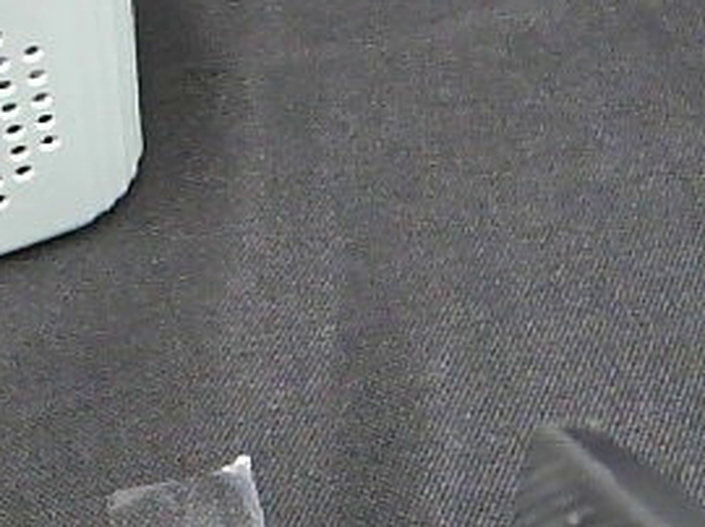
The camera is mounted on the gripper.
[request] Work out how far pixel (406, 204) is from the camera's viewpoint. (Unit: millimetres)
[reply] 461 millimetres
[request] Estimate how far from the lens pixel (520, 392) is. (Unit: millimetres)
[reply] 419 millimetres
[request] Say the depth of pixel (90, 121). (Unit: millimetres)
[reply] 403 millimetres
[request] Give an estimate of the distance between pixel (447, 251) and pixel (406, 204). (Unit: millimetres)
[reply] 24 millimetres
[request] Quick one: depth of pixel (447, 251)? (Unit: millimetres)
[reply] 449 millimetres
